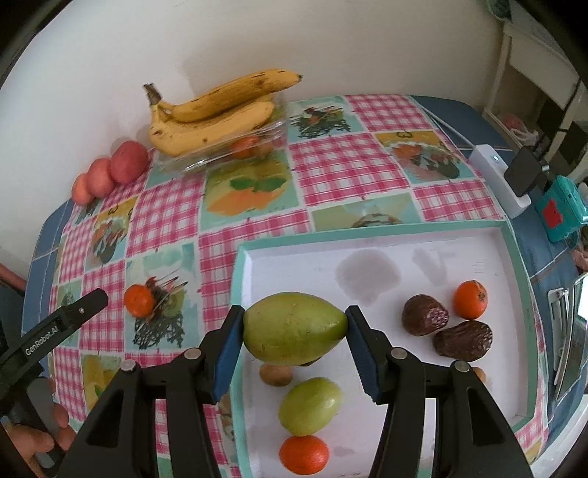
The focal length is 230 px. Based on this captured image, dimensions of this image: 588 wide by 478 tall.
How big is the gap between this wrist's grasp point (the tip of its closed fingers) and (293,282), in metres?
0.07

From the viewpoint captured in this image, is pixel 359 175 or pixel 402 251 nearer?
pixel 402 251

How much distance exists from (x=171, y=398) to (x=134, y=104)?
457 millimetres

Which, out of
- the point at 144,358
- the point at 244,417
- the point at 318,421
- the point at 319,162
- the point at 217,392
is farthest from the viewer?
the point at 319,162

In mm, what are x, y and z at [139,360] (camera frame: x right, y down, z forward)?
(-172, 121, 188)

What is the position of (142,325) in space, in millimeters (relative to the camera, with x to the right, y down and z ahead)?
(-171, 82, 206)

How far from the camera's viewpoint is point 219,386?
0.07 m

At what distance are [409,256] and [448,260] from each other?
0.04 meters

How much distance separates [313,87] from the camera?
1.039ft

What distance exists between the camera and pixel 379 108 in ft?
0.99

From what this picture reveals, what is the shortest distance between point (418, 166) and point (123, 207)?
437mm

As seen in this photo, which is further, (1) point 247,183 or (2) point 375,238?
(1) point 247,183

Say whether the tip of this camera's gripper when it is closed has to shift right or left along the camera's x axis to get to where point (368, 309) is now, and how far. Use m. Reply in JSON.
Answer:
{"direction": "right", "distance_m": 0.064}

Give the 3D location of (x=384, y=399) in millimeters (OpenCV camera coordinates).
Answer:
(32, 52, 62)

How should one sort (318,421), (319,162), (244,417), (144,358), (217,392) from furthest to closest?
(319,162)
(144,358)
(244,417)
(318,421)
(217,392)

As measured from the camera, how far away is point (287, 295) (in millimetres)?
108

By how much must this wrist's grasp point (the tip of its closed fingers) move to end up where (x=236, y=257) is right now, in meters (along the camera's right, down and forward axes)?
(-0.048, -0.032, 0.057)

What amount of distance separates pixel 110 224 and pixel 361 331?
1.261 ft

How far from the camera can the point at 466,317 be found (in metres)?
0.15

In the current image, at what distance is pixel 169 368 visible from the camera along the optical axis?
63 mm

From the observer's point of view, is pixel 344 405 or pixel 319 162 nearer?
pixel 344 405

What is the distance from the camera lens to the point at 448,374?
0.201 ft

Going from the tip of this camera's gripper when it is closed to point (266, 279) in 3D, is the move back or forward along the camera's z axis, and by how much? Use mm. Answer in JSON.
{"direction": "forward", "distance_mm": 77}

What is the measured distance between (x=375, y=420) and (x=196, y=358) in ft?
0.52

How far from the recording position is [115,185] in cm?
32.7

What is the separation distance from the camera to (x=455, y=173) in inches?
8.70

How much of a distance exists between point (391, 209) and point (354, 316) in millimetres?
154
